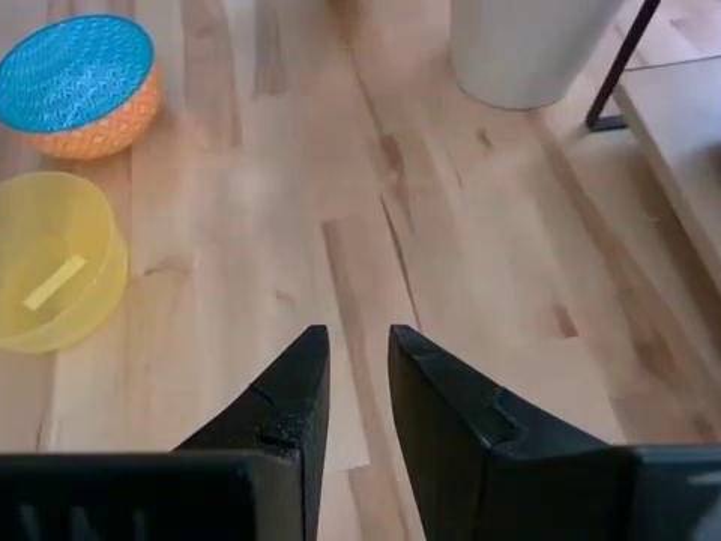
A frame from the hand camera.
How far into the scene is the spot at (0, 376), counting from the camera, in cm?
Looks like 28 centimeters.

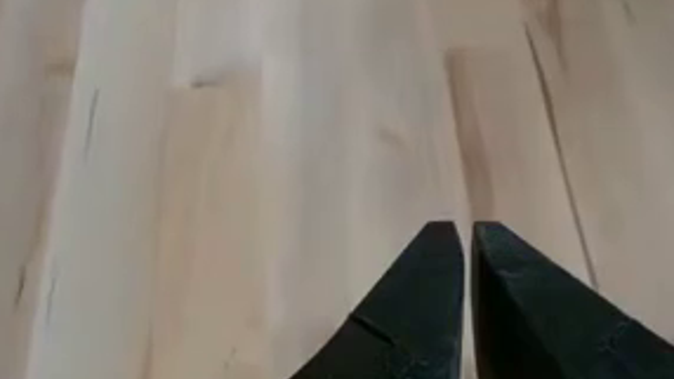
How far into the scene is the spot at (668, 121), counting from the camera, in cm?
Looks like 35 centimeters.

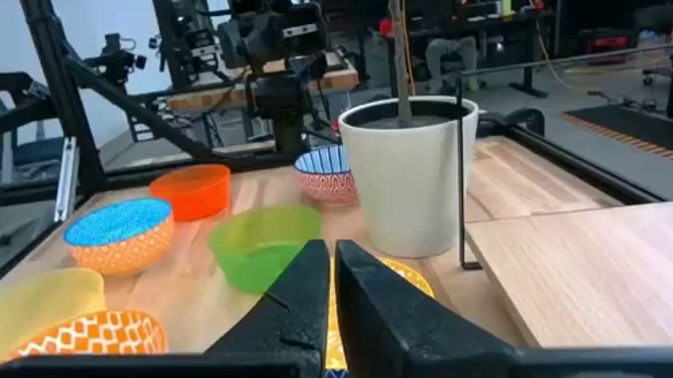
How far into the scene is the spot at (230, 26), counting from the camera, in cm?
Looks like 54 centimeters.

